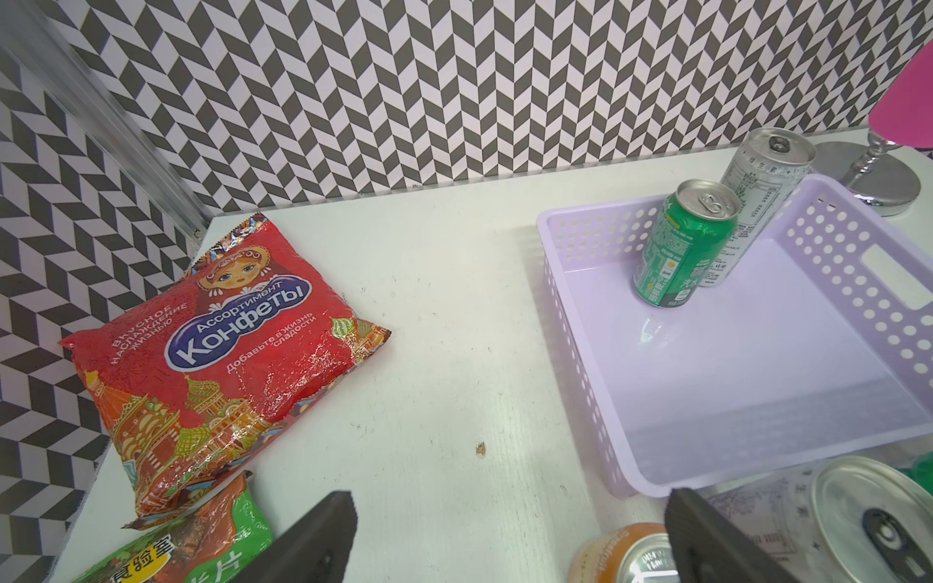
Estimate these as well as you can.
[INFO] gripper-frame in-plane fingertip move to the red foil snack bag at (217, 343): 26.5 centimetres to the left, then 7.6 centimetres down
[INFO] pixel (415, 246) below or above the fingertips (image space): above
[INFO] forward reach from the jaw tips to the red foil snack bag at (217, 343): 20.2 centimetres
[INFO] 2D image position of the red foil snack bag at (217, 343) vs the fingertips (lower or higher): higher
